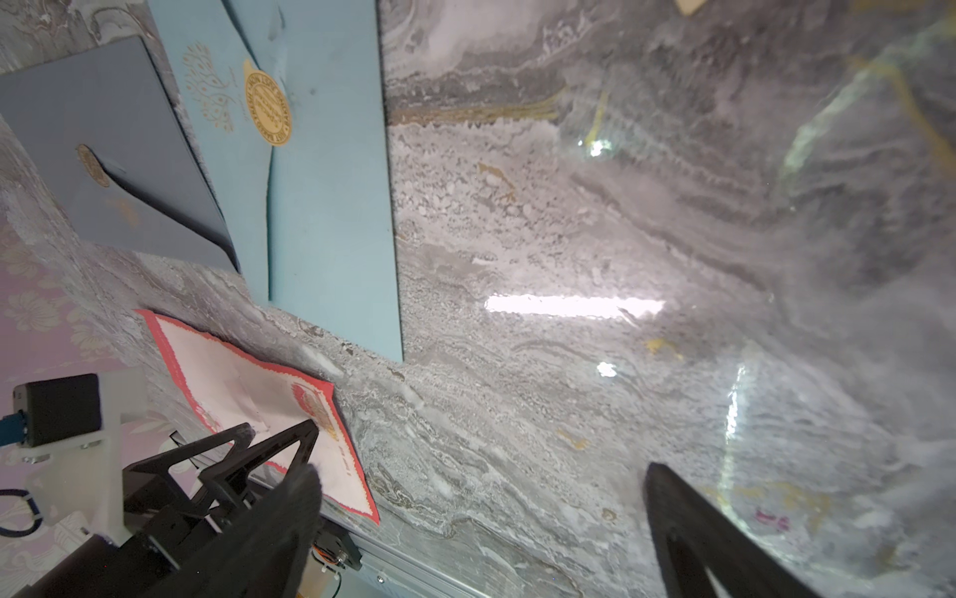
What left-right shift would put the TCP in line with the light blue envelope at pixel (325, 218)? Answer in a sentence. Measured left/right from the fingertips, the light blue envelope at pixel (325, 218) sits 7.1 centimetres left.
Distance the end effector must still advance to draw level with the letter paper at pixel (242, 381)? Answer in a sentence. For the fingertips to be even with the letter paper at pixel (242, 381), the arm must advance 16.7 centimetres.
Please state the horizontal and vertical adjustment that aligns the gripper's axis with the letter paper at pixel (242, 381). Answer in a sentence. To center the letter paper at pixel (242, 381) on the tool axis, the gripper moves 21.0 centimetres left and 10.8 centimetres down.
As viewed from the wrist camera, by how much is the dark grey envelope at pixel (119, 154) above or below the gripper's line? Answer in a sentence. To bring the jaws onto the dark grey envelope at pixel (119, 154) vertically in the wrist view, the gripper should travel 6.8 centimetres up.
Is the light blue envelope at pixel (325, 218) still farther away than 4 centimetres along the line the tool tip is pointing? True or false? True
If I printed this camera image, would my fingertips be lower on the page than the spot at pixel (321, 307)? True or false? True.
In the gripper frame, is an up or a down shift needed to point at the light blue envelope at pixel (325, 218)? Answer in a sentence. For pointing at the light blue envelope at pixel (325, 218), the required vertical shift in the gripper's own frame is up.
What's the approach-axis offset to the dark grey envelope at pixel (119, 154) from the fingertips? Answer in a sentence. The fingertips would draw level with the dark grey envelope at pixel (119, 154) after a forward move of 14.8 centimetres.
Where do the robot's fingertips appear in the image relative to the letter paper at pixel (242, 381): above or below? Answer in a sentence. In the image, the robot's fingertips are below the letter paper at pixel (242, 381).
